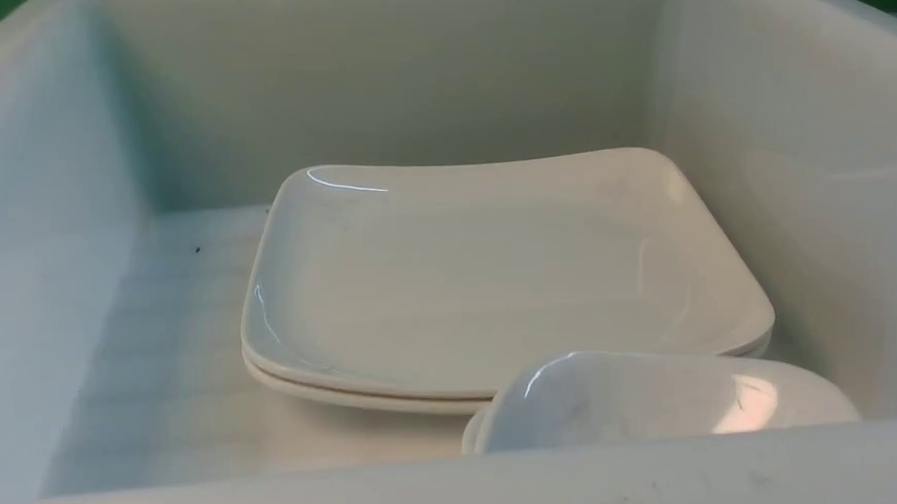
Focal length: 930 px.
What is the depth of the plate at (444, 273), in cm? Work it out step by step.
True span ~ 23.9 cm
Edges: (247, 292), (743, 262)
Apparent span = sqrt((743 - 247)**2 + (292 - 262)**2) = 497 px
Depth = focal length * true span / apparent span = 930 * 23.9 / 497 = 44.7 cm
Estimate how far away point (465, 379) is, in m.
0.405
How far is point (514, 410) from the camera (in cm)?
31.8
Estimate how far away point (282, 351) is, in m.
0.420
